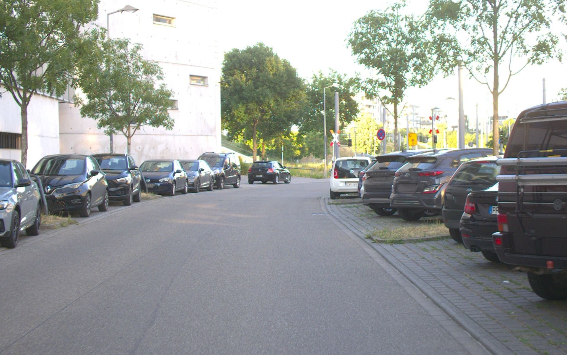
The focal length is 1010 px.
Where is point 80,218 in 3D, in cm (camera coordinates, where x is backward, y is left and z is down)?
(-2247, 447, 97)

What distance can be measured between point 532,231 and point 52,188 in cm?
1530

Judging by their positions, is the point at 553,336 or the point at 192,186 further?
the point at 192,186

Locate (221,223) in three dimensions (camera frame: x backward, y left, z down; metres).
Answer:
(-22.82, 1.35, 1.12)

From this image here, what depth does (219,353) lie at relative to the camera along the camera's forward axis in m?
7.97

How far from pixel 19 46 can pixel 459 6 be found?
8.77 meters

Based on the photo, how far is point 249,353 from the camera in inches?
313

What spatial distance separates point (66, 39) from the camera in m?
23.1

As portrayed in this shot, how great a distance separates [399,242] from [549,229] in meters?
7.80

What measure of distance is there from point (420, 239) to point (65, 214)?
9235mm

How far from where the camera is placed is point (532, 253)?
9563 mm

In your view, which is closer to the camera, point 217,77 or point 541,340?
point 541,340

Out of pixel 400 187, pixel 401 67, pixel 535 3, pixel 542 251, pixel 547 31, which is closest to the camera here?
pixel 542 251

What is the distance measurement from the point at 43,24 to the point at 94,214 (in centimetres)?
573

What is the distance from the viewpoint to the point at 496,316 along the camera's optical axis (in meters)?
9.64

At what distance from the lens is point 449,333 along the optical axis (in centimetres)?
890

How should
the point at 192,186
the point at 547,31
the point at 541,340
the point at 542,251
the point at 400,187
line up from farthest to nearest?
the point at 192,186, the point at 400,187, the point at 547,31, the point at 542,251, the point at 541,340

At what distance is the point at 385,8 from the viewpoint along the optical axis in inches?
1339

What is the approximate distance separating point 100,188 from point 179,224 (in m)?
3.67

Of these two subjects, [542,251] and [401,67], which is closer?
[542,251]

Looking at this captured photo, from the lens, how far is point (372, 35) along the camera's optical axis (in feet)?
115

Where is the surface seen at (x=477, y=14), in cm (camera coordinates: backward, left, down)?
(-2091, -404, -327)

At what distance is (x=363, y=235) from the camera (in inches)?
769
